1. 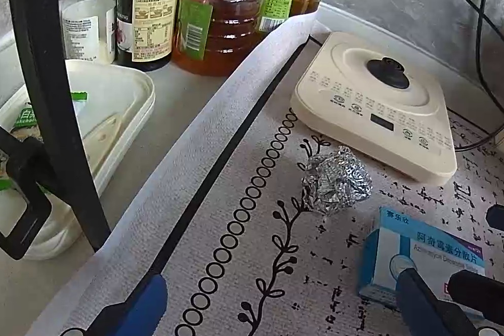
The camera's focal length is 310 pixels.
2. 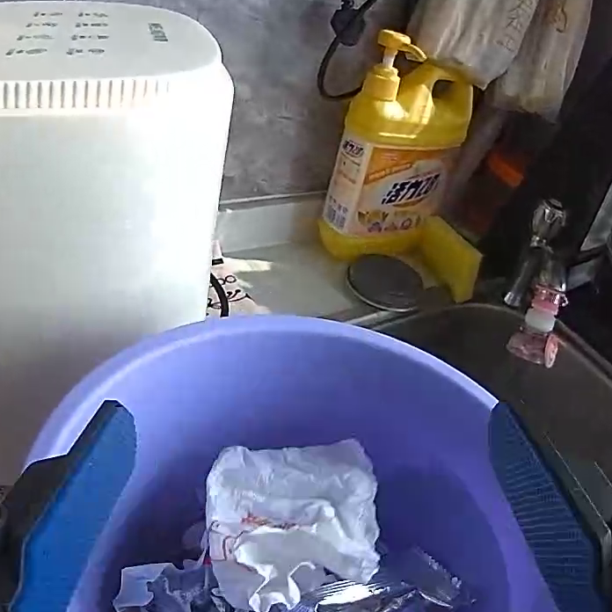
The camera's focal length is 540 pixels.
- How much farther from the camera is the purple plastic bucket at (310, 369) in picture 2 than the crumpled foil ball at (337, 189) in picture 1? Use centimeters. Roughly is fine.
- 4 cm
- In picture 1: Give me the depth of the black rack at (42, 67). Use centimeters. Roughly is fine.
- 6 cm
